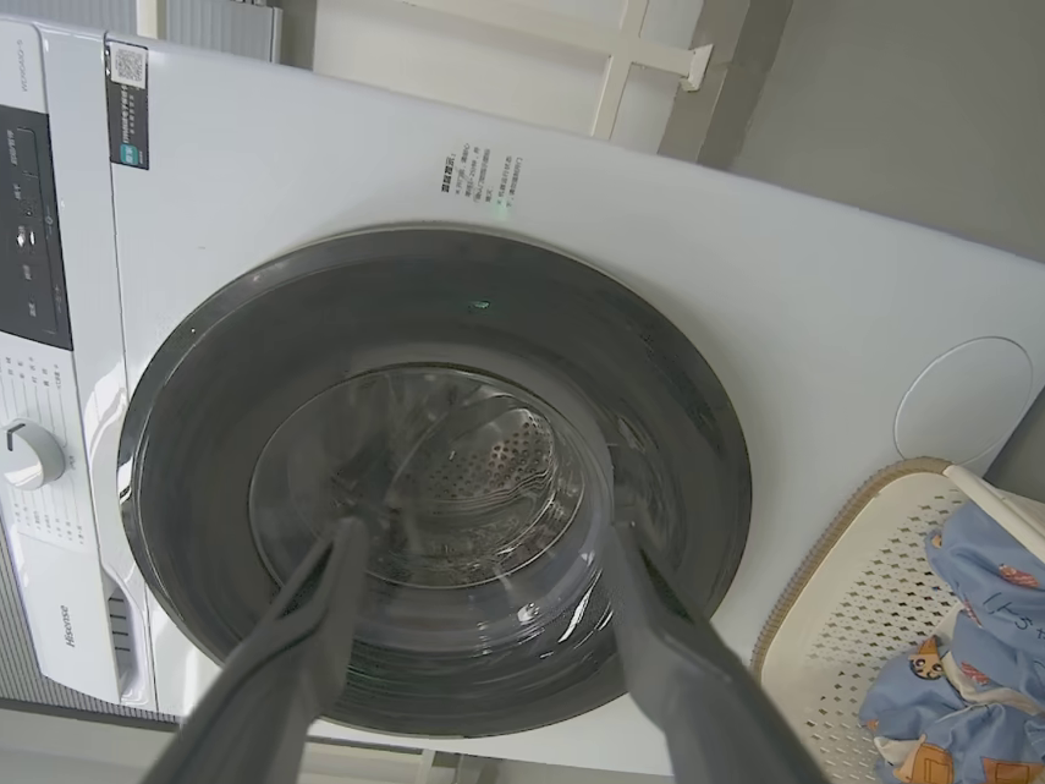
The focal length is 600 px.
Query: Would turning the camera left reduce the error in centring the round white knob?
Result: yes
Query: If one arm comes in from the left edge of the photo and another from the right, which arm is nearer to the round white knob, right or left?
Result: left
